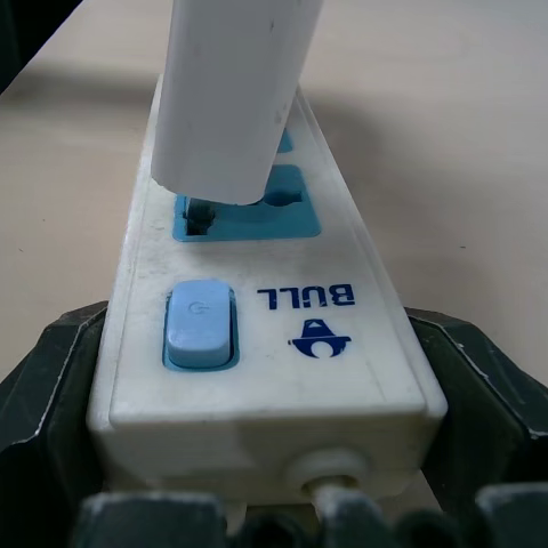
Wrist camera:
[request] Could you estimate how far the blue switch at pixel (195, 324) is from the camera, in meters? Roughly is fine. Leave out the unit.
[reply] 0.07
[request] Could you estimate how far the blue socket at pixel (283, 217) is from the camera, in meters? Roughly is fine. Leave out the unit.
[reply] 0.10
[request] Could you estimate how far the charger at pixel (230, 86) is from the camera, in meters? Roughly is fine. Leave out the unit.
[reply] 0.07
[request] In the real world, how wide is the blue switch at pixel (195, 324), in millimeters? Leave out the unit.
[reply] 12
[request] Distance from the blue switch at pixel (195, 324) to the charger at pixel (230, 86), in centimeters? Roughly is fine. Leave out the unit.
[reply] 4
